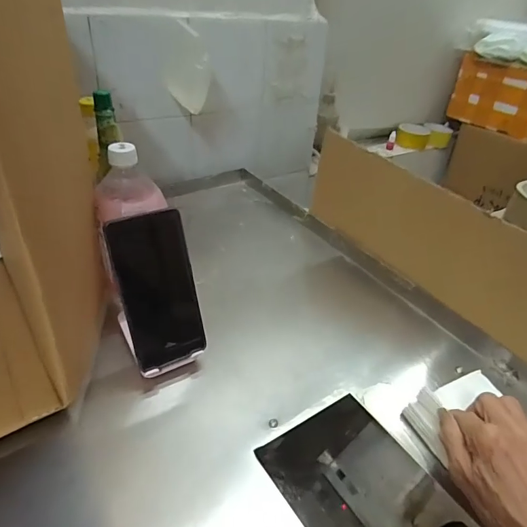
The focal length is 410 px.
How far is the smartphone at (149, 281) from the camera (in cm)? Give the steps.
Opposite edges: (139, 214), (174, 364)
Real size across the line of sight ≈ 16.1 cm
Apparent size = √((174 − 139)² + (364 − 214)²) = 154 px
Depth = focal length × real size / apparent size = 410 × 16.1 / 154 = 42.9 cm
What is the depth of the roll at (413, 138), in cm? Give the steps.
Opposite edges: (396, 134), (430, 134)
Real size across the line of sight ≈ 10.1 cm
Apparent size = 430 − 396 = 34 px
Depth = focal length × real size / apparent size = 410 × 10.1 / 34 = 121.8 cm
